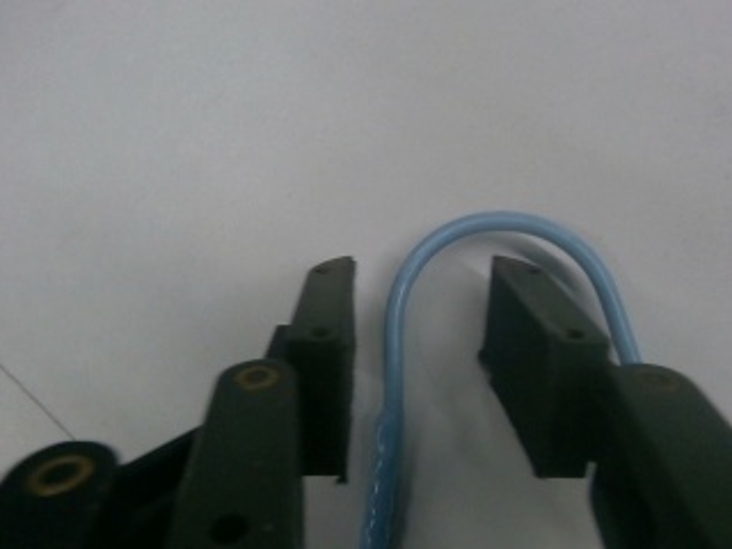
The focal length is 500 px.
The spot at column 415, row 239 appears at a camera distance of 11.6 cm.
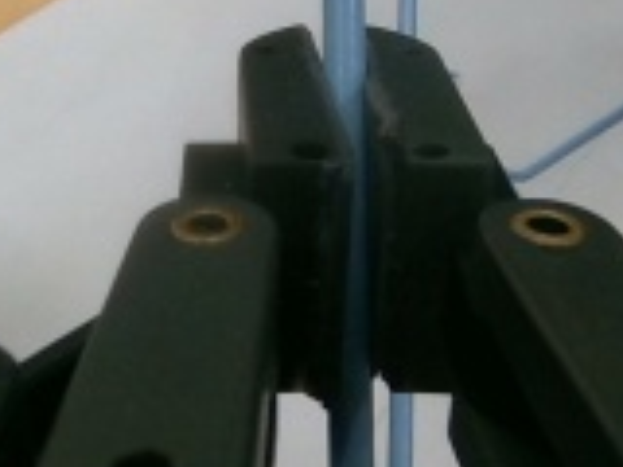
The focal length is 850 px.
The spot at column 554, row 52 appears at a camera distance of 47.0 cm.
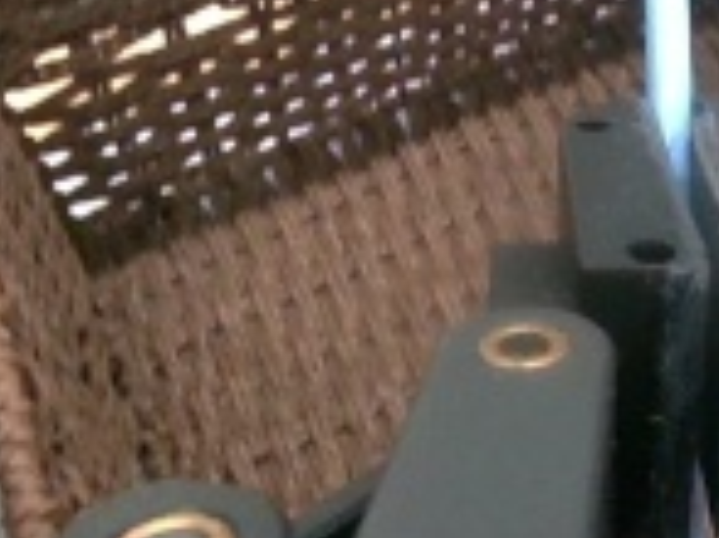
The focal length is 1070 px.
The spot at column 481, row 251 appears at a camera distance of 34.1 cm.
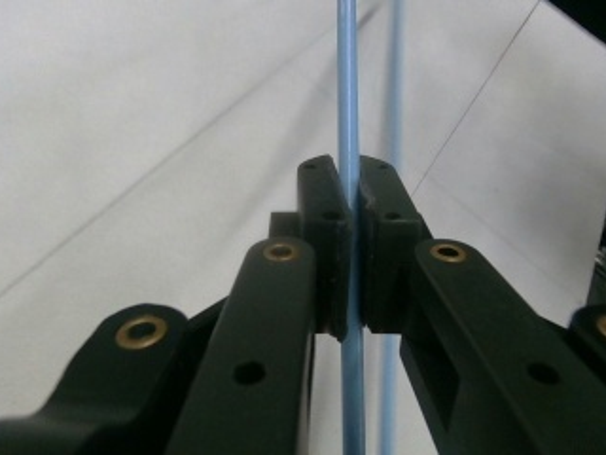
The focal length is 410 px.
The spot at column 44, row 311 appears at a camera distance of 13.3 cm.
